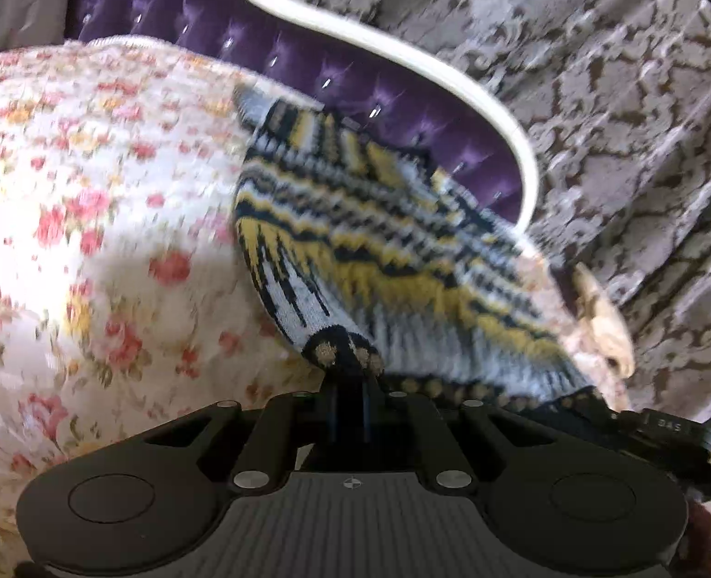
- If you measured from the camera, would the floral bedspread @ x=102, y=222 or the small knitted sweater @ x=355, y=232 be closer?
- the floral bedspread
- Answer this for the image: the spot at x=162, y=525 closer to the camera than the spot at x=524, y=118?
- yes
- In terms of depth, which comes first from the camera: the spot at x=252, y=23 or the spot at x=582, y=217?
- the spot at x=252, y=23
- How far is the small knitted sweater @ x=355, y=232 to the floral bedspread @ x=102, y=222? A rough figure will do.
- 19 cm
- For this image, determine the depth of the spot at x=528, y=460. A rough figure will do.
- 6 cm
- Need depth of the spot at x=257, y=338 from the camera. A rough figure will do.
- 18 cm
